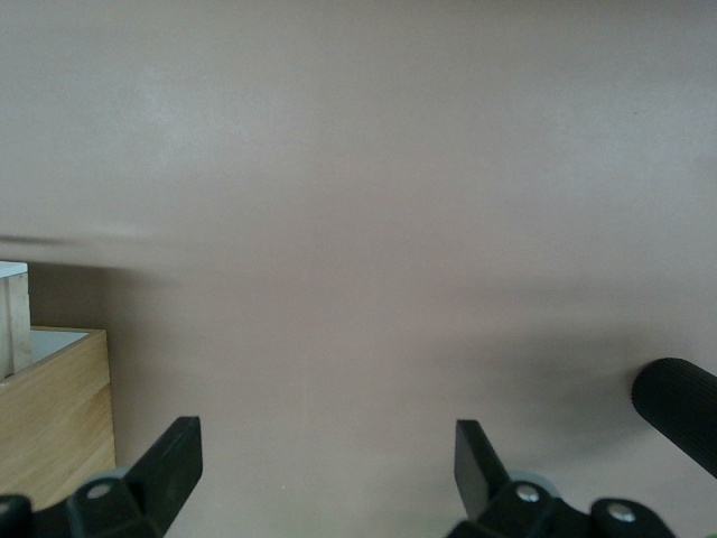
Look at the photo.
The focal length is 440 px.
How far is the spot at x=213, y=423 beyond the black cylinder at pixel x=678, y=409 as seen from the camera? Measure in centimetres. Tell me briefly. About 10.1 cm further away.
Please report the distance between the lens and the box at pixel x=56, y=416. Measure in centimetres. Answer in a sentence. The depth is 47.5 cm.
Where along the depth axis is the spot at x=277, y=326, counting from the camera? Measure in centimetres. Tell me briefly. Depth: 56.3 cm.
Distance of the spot at x=266, y=18 from the lens? Measure in centimetres. Tell me briefly. 48.5 cm from the camera.
Say how far the box at pixel x=56, y=416 is from the black cylinder at pixel x=678, y=409. Measure in centimetres. Tell me briefly. 70.2 cm
How far from the camera would you say the spot at x=84, y=142 is? Measure in centimetres. Tell me briefly. Estimated at 52.0 cm.
What's the distance from my viewpoint to the spot at x=464, y=287? Measure in centimetres. Tell me briefly. About 55.1 cm from the camera.
For this image, determine the depth of the spot at x=541, y=247. Measure in centimetres. Answer in a sentence. The spot at x=541, y=247 sits about 53.9 cm away.
